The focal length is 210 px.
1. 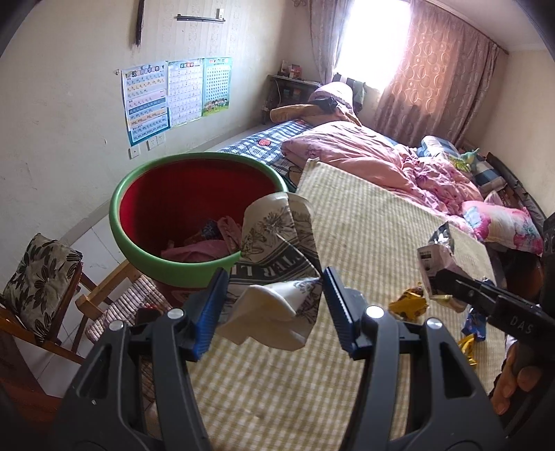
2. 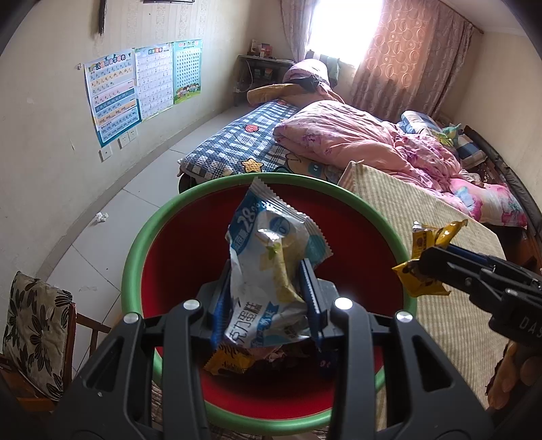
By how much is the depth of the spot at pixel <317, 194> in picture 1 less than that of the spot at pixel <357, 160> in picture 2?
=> 0.46 m
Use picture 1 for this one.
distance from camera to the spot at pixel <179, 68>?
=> 1.21 m
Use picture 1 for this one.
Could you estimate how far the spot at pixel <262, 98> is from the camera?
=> 2.43 m
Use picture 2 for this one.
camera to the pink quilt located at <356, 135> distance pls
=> 0.90 m
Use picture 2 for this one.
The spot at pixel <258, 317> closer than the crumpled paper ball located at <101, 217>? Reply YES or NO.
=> YES
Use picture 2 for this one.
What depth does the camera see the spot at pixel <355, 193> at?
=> 0.30 m
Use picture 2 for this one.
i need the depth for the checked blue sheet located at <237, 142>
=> 0.94 m
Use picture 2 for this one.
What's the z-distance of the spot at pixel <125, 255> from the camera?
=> 0.95 m
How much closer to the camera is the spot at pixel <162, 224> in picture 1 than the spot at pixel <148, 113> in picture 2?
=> 0.91 m
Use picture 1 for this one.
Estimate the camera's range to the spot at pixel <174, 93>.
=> 1.31 m
